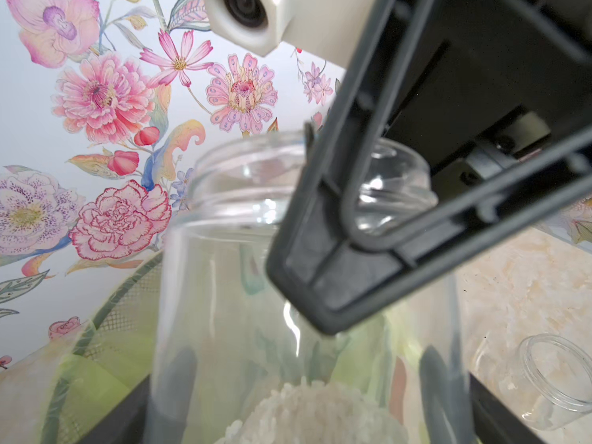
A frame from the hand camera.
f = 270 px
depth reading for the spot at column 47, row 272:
0.452 m.
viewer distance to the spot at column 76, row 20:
0.340 m.
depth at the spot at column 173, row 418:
0.063 m.
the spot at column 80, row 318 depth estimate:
0.523 m.
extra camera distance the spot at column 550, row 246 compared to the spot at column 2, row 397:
0.103 m.
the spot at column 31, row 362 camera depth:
0.486 m.
